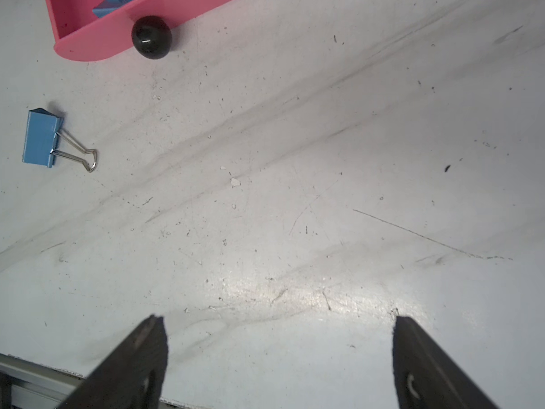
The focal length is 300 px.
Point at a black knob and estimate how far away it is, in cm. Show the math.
Location: (150, 32)
Edge pixels: (135, 48), (167, 27)
Apparent size = sqrt((167 - 135)**2 + (48 - 27)**2) = 38 px
Actual size ~ 2.9 cm
Distance = focal length * actual size / apparent size = 300 * 2.9 / 38 = 22.9 cm
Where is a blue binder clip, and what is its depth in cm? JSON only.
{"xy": [45, 131], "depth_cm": 29.6}
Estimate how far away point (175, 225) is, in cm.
26.3
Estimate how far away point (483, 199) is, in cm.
19.1
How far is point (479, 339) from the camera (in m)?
0.191
